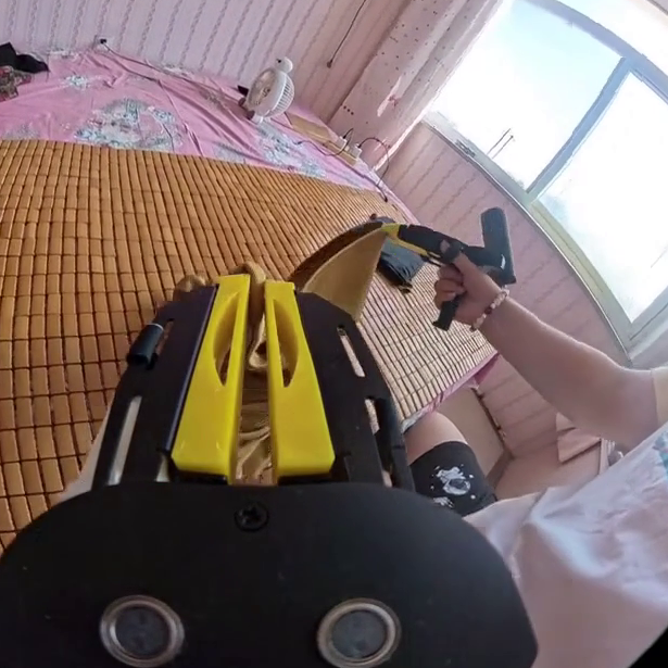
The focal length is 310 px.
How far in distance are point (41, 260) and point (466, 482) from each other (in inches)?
28.34

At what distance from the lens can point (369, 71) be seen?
1.562 meters

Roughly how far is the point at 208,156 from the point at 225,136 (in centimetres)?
19.0

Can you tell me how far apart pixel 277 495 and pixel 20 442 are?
1.149 feet

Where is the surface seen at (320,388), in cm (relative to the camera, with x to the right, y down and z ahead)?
(-0.3, 1.5, 8.3)

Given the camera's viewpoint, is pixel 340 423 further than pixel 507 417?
No

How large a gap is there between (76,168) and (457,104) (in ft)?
6.769

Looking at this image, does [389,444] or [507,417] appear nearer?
[389,444]

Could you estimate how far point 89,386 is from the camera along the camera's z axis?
280 mm

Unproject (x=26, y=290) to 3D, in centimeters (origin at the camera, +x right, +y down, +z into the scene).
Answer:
(-39.8, -3.9, 26.4)

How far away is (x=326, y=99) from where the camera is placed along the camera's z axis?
170.3cm

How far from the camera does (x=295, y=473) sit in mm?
67

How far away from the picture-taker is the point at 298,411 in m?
0.077

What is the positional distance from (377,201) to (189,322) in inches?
46.88

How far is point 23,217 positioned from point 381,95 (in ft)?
6.656

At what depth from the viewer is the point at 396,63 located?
1.457m

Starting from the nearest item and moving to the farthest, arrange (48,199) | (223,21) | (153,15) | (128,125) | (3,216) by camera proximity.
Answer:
(3,216) → (48,199) → (128,125) → (153,15) → (223,21)

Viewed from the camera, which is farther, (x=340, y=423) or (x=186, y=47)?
(x=186, y=47)

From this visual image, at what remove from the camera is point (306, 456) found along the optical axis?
6.8 cm

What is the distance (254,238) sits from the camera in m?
0.599

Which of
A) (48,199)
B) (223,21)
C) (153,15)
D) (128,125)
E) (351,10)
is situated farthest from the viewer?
(351,10)

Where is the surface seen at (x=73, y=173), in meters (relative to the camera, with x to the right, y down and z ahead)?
(-0.493, -0.297, 0.385)

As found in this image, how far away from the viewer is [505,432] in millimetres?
1708
